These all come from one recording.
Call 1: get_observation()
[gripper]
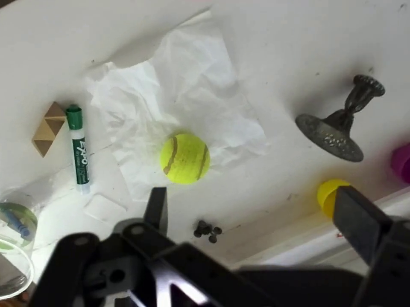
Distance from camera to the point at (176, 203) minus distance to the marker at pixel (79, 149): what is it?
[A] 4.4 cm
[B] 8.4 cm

B

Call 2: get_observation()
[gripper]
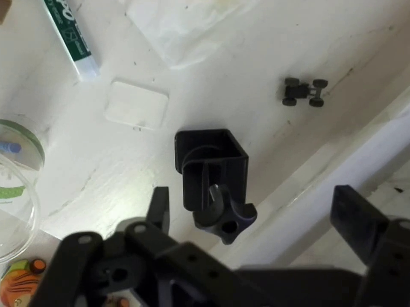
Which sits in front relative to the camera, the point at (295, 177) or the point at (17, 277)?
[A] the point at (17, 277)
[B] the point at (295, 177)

B

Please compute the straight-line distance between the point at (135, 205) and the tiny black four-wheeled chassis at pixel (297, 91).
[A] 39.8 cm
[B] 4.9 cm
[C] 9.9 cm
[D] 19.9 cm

D

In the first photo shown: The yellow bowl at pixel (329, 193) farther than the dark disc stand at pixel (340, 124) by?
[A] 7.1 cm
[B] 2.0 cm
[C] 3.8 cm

A

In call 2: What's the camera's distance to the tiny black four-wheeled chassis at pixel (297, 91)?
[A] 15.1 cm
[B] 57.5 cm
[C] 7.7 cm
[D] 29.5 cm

D

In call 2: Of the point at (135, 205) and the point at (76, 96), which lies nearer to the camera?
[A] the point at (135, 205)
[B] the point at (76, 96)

B

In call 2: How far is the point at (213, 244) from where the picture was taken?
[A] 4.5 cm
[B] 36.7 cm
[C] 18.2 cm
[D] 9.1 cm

B

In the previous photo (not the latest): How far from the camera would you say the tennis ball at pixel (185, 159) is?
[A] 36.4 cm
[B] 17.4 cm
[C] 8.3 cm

A

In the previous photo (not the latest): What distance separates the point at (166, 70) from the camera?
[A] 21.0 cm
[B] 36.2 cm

B

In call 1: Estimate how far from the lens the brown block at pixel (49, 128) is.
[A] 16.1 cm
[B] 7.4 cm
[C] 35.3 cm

C

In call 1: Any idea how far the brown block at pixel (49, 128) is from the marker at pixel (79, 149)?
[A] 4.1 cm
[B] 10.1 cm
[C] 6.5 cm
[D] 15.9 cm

A

